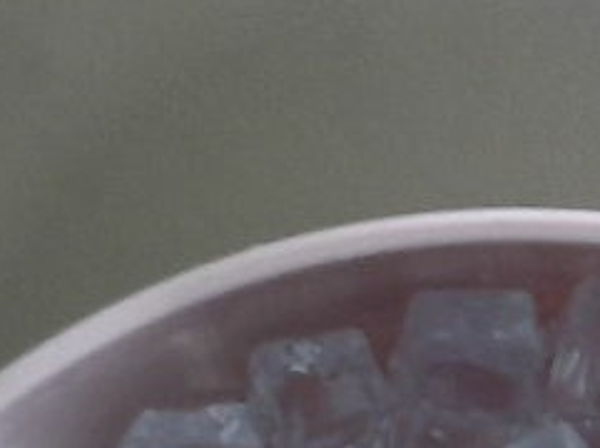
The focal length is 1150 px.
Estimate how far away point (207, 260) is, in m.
0.23
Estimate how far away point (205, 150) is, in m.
0.23
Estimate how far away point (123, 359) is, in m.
0.14
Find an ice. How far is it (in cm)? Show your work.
Pixel: (469, 349)
Edge pixels: (403, 386), (542, 362)
Apparent size = sqrt((542 - 403)^2 + (386 - 362)^2) = 141 px
Actual size: about 2.2 cm
Depth = focal length * actual size / apparent size = 1150 * 2.2 / 141 = 17.9 cm
